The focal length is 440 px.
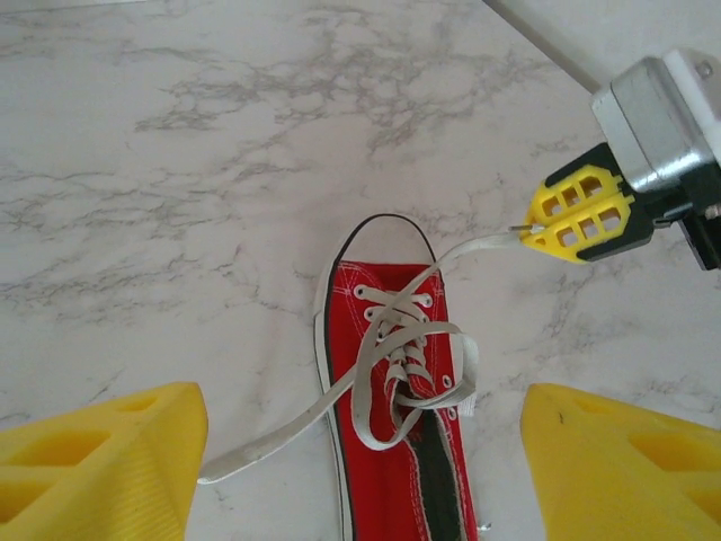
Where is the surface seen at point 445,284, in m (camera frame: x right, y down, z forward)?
(0.069, 0.013, 0.354)

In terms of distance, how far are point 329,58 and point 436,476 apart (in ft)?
1.402

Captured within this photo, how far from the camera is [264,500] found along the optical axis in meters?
0.240

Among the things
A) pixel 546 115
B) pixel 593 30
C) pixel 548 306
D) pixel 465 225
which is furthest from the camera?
pixel 593 30

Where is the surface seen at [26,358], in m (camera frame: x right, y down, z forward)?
(-0.188, 0.051, 0.246)

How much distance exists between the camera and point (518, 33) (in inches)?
25.12

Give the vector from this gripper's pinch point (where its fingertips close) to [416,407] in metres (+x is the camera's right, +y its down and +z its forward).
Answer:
(0.028, 0.040, 0.125)

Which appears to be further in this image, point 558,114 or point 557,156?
point 558,114

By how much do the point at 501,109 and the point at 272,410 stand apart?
1.410 feet

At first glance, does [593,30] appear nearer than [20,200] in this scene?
No

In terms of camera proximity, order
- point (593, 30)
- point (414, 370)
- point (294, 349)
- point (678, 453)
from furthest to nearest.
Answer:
1. point (593, 30)
2. point (294, 349)
3. point (414, 370)
4. point (678, 453)

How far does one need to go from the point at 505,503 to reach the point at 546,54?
622 millimetres

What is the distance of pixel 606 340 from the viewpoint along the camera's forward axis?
0.368 metres

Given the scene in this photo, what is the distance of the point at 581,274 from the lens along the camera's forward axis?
0.403 metres

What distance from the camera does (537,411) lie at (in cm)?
8.9

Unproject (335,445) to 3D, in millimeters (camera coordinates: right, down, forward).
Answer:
(-14, 104, 257)

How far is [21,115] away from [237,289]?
21.8cm

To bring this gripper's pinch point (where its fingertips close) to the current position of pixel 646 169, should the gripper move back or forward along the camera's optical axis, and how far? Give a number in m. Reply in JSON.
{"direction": "forward", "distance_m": 0.062}

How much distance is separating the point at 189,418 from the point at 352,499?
16.7 cm

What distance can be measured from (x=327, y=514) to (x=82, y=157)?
30.2cm

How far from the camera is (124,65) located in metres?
0.388

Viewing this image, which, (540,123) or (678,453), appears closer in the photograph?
(678,453)

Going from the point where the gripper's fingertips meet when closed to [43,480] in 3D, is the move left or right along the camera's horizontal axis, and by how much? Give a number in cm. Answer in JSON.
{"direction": "left", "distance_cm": 4.4}

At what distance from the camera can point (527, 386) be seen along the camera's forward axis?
1.063ft

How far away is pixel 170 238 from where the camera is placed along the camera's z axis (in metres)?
0.311

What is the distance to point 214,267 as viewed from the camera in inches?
12.12

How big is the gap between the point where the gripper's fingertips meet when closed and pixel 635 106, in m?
0.143
